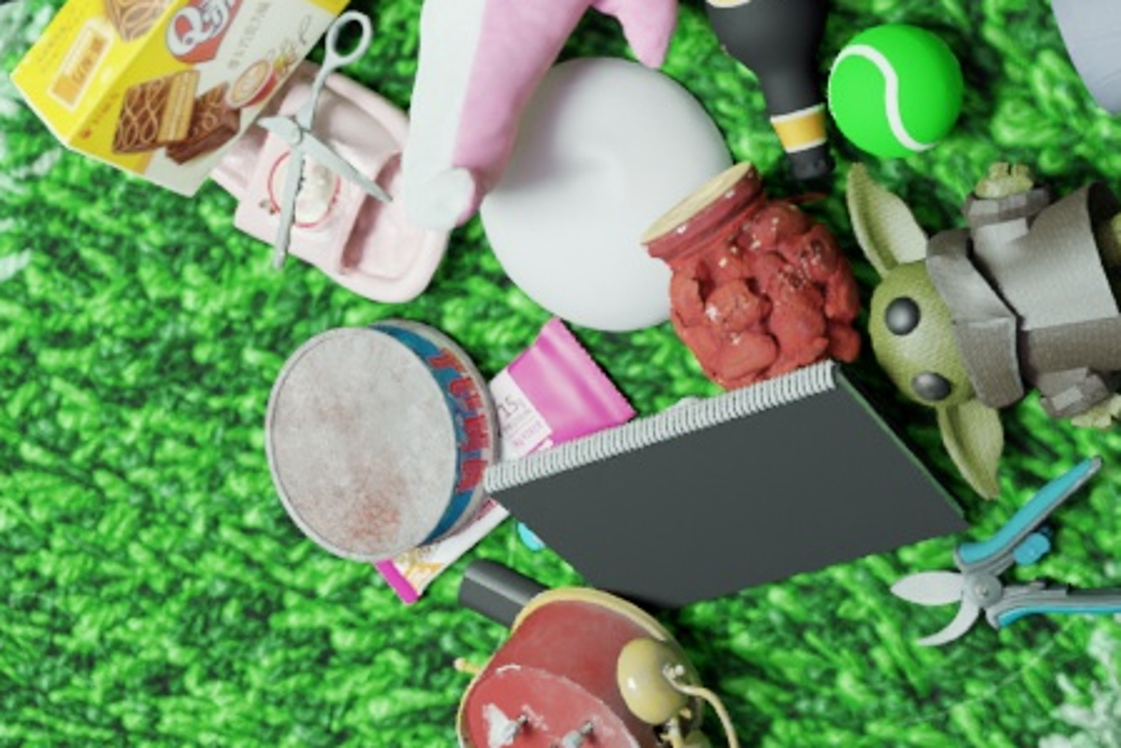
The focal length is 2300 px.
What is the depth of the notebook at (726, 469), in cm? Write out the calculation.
Edges: (487, 478), (965, 527)
Real size ~ 24.7 cm
Size in pixels = sqrt((965 - 487)**2 + (527 - 478)**2) = 481 px
Depth = focal length * real size / size in pixels = 2300 * 24.7 / 481 = 118.1 cm
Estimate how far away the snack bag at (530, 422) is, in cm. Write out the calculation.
Edges: (377, 570), (609, 376)
Real size ~ 17.0 cm
Size in pixels = sqrt((609 - 377)**2 + (570 - 376)**2) = 302 px
Depth = focal length * real size / size in pixels = 2300 * 17.0 / 302 = 129.5 cm
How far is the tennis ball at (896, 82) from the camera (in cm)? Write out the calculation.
Edges: (827, 91), (964, 91)
Real size ~ 6.7 cm
Size in pixels = 964 - 827 = 137 px
Depth = focal length * real size / size in pixels = 2300 * 6.7 / 137 = 112.5 cm
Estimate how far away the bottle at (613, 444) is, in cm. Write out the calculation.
Edges: (517, 470), (708, 401)
Real size ~ 11.0 cm
Size in pixels = sqrt((708 - 517)**2 + (470 - 401)**2) = 203 px
Depth = focal length * real size / size in pixels = 2300 * 11.0 / 203 = 124.6 cm
